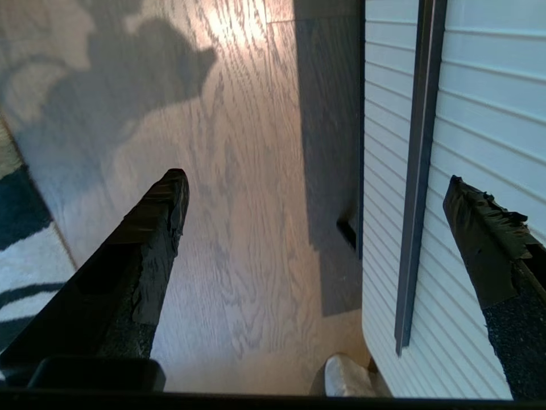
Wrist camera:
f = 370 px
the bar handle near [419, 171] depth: 31 cm
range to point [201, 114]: 52 cm
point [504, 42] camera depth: 21 cm
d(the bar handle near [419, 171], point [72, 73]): 43 cm
